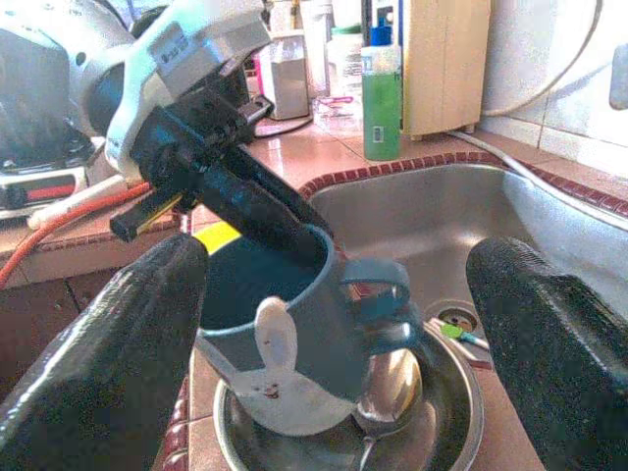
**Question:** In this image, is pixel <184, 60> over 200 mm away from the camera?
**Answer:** no

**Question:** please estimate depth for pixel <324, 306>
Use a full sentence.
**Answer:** Pixel <324, 306> is at a depth of 169 mm.

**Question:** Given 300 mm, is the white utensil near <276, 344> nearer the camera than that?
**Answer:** yes

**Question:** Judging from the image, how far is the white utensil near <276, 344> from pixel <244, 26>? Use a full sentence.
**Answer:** Pixel <244, 26> lies at a distance from the white utensil near <276, 344> of about 126 mm.

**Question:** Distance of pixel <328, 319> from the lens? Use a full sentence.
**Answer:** The camera is separated from pixel <328, 319> by 172 mm.

